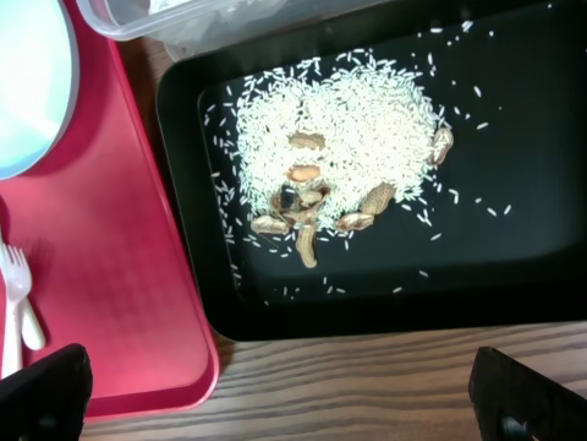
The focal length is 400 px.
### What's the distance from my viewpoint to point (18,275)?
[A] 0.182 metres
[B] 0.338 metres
B

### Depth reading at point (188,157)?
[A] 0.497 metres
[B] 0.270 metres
B

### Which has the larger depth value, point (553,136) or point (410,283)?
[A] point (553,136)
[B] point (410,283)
B

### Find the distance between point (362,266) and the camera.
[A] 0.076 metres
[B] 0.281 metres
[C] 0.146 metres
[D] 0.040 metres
B

